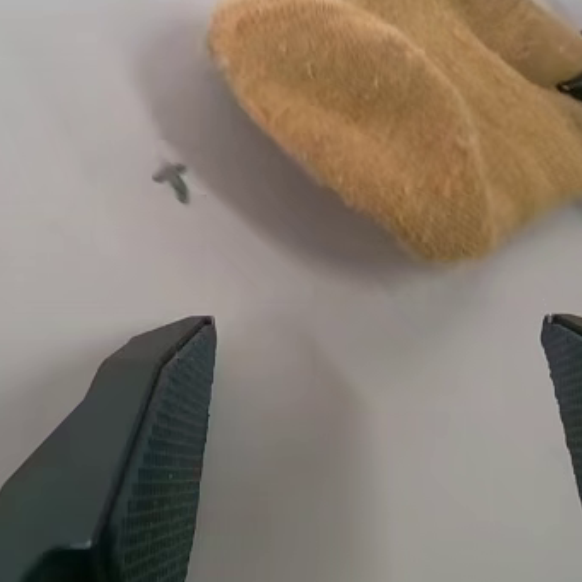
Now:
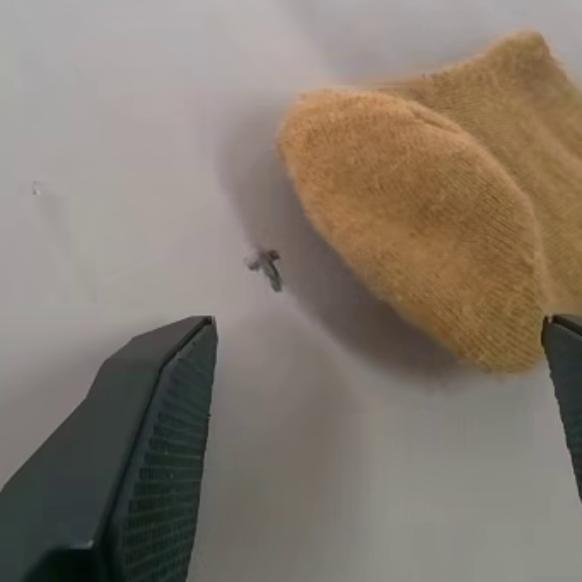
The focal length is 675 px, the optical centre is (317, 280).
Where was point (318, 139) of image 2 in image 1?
[254, 31]
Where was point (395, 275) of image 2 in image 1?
[336, 163]
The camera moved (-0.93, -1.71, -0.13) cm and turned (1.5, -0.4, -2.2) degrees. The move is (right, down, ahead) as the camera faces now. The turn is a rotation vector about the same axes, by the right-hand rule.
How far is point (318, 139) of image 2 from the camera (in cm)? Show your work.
Same point in image 1: (254, 31)
Lens distortion: small
Corrected for the turn = (254, 31) rotated by (-1.5, 0.4, 2.2) degrees = (268, 49)
Shift in y = 49 − 139 = -90 px
Pixels from centre = 49 − 280 = -231 px
Depth = (focal length × move down − pixels from centre × move ahead) / shift = (675 × (-1.71) − (-231) × (-0.13)) / (-90) = (-1154.25 − 30.03) / (-90) = -1184.28 / (-90) = 13.2 cm
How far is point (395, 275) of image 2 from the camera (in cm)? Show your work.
Same point in image 1: (336, 163)
Lens distortion: small
Corrected for the turn = (336, 163) rotated by (-1.5, 0.4, 2.2) degrees = (345, 182)
Shift in y = 182 − 275 = -93 px
Pixels from centre = 182 − 280 = -98 px
Depth = (focal length × move down − pixels from centre × move ahead) / shift = (675 × (-1.71) − (-98) × (-0.13)) / (-93) = (-1154.25 − 12.74) / (-93) = -1166.99 / (-93) = 12.5 cm
